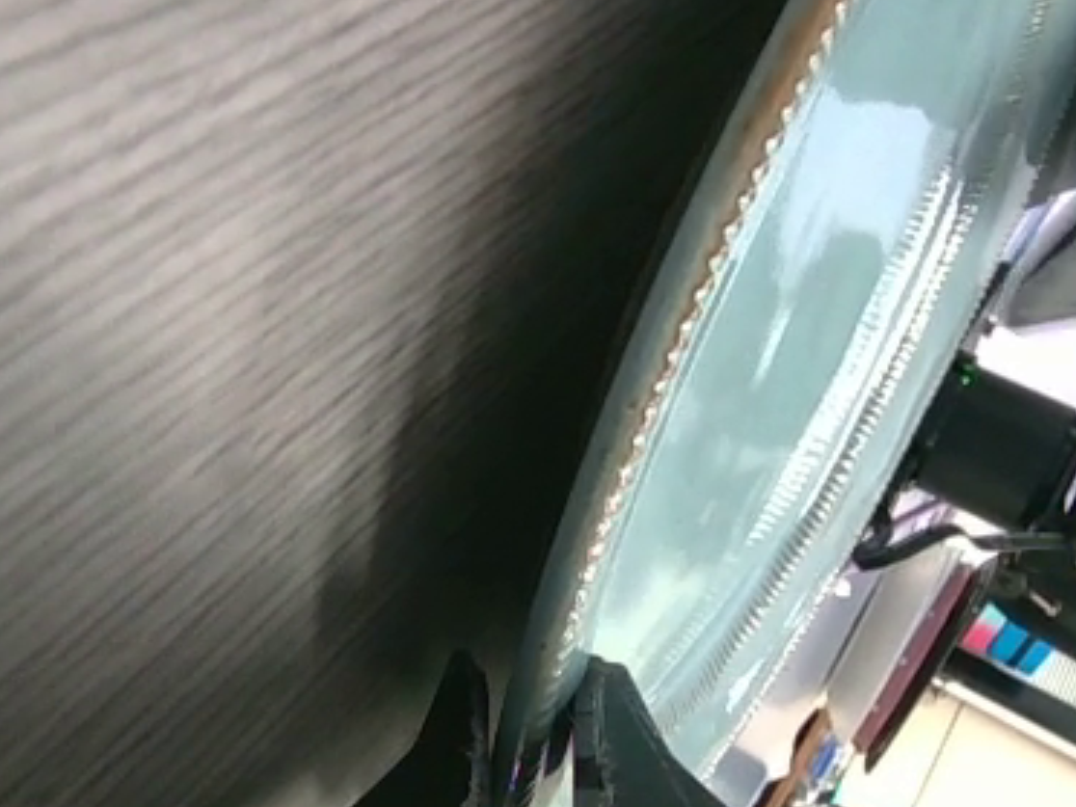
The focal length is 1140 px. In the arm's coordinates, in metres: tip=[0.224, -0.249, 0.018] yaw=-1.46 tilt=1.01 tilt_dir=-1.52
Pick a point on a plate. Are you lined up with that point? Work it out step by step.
Plate: pixel (863, 192)
Where the gripper would land if it went straight down: (470, 632)
Offset right in the picture ~ 0.094 m
Offset up in the picture ~ 0.018 m
Picture right, in the arm's axes = (cos(yaw), sin(yaw)) = (cos(-1.46), sin(-1.46)) = (0.111, -0.994)
Picture up, in the arm's axes = (-sin(yaw), cos(yaw)) = (0.994, 0.111)
Move = offset right * picture right + offset up * picture up = 0.094 * (0.111, -0.994) + 0.018 * (0.994, 0.111) = (0.028, -0.091) m
Target = tip + move = (0.224, -0.249) + (0.028, -0.091) = (0.252, -0.340) m
Length of the move = sqrt(0.028**2 + (-0.091)**2) = 0.095 m
Lined up (within 0.02 m)? 0.095 >= 0.02, so no
